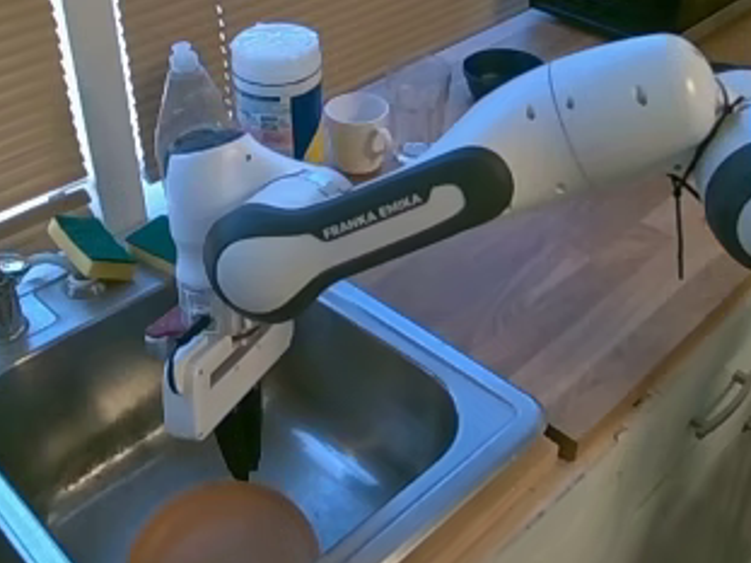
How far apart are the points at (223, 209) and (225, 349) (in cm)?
13.7
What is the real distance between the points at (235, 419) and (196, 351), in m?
0.108
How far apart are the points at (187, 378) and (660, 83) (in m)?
0.470
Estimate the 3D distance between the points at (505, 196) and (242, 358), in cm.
33.6
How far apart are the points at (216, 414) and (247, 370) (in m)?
0.064
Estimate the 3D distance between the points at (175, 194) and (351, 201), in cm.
19.9
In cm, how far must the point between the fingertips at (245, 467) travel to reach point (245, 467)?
1.7
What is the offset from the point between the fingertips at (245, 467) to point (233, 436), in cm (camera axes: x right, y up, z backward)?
-0.8, 4.1, 3.1
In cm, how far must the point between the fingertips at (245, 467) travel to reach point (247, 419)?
6.0
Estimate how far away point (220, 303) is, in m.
0.883
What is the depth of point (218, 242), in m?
0.784
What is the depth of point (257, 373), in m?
0.956
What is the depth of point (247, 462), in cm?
96.1
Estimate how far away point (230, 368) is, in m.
0.907
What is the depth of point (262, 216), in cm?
77.0
